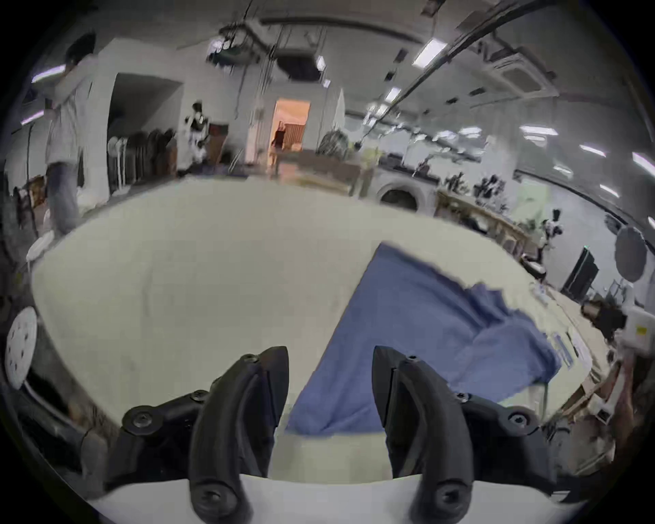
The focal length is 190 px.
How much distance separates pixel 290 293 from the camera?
0.304 meters

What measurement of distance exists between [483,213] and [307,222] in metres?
1.876

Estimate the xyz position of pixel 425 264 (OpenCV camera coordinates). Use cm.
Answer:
(26.5, 0.6, 48.3)

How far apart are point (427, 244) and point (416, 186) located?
1049 millimetres

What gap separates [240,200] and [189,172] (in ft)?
10.586

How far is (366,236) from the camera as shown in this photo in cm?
57.1

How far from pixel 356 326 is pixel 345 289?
8.3cm

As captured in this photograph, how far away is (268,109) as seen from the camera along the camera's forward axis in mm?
4762

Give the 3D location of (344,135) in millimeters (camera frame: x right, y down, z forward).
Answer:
(148, -1142, 1506)

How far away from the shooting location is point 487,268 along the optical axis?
608 millimetres

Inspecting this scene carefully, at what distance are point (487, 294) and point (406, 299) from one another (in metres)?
0.297

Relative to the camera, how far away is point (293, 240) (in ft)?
1.469

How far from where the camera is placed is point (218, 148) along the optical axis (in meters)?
3.694

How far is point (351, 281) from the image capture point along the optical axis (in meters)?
0.365

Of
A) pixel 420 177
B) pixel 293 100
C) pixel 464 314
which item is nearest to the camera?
pixel 464 314

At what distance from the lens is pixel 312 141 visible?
5.379m

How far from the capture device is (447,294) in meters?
0.392

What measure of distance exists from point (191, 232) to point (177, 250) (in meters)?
0.084

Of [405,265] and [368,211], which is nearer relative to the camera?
[405,265]

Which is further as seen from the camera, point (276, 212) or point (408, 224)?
point (408, 224)

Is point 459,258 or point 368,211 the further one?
point 368,211

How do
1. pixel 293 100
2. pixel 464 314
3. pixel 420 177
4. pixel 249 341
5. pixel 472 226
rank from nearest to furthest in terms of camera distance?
pixel 249 341
pixel 464 314
pixel 420 177
pixel 472 226
pixel 293 100

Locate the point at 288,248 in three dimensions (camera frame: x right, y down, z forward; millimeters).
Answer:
(-85, -30, 413)
